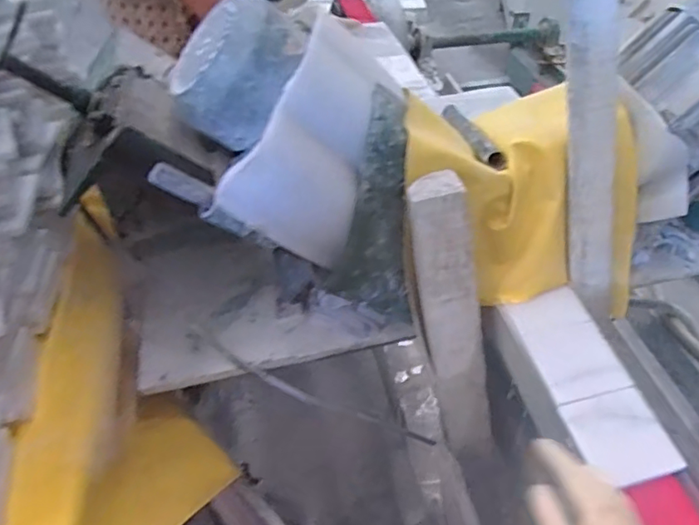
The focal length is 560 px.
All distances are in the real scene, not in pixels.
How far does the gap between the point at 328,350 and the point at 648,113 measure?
52.5 centimetres

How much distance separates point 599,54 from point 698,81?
16.1cm

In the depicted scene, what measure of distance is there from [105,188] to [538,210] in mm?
591

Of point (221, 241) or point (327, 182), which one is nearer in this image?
point (327, 182)

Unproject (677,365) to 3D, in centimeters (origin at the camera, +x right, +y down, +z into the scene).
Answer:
(88.9, 28.1, 143.4)

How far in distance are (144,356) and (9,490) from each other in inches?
9.03

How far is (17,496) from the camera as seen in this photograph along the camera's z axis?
595 millimetres

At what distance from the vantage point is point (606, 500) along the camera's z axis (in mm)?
428

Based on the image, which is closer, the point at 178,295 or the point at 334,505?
the point at 178,295

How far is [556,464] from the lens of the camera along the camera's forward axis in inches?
18.43

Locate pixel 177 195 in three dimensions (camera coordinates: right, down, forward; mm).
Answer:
(-174, -69, 602)

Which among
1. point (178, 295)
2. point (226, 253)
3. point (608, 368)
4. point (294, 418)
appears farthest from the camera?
point (294, 418)

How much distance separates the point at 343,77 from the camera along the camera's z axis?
61.4 centimetres

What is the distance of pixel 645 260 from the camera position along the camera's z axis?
0.83m

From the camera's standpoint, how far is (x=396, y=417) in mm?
1351

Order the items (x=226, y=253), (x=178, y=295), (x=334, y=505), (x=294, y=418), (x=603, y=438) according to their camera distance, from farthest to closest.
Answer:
(x=294, y=418)
(x=334, y=505)
(x=226, y=253)
(x=178, y=295)
(x=603, y=438)

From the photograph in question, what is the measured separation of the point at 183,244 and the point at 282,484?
805mm

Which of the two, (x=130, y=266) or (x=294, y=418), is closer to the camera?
(x=130, y=266)

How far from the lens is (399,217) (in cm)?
68.7

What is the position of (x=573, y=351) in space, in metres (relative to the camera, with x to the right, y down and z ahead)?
(0.283, 0.112, 0.681)

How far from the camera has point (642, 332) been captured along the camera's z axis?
1555mm

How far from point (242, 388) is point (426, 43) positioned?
1.15 meters

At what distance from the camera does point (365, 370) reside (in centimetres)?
144.8
